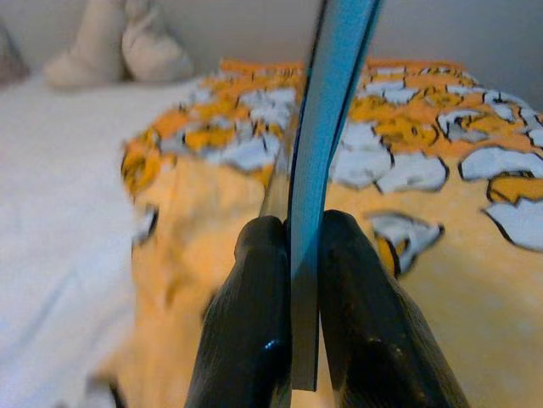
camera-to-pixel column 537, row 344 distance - 24.1 centimetres
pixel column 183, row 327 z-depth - 24.3 centimetres
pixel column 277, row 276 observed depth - 6.7 centimetres
